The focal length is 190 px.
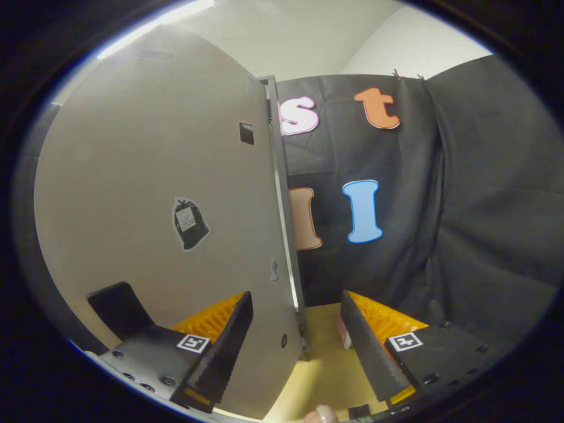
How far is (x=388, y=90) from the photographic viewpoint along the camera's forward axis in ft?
2.21

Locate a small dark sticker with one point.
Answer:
(189, 223)

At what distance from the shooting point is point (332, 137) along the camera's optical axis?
2.597 ft

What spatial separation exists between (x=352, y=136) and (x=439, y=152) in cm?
45.6

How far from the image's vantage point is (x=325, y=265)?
2.906ft

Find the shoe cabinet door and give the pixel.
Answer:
(157,194)

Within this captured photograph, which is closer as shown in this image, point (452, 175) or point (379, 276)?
point (452, 175)

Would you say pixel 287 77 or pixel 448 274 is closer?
pixel 448 274

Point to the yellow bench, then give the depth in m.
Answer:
(326, 353), 0.483 m

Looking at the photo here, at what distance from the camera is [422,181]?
0.69m

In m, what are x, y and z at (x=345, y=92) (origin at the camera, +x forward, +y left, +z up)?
(0.737, -0.290, 0.679)

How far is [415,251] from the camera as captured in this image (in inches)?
30.04

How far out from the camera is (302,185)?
858 mm

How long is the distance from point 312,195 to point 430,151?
2.068 feet

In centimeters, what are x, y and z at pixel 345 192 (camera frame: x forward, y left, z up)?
(81.5, -27.7, 9.6)

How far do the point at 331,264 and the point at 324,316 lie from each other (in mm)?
294

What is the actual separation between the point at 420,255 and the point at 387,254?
19.5 cm

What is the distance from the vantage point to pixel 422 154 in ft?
2.22

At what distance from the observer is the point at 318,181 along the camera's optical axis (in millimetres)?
838
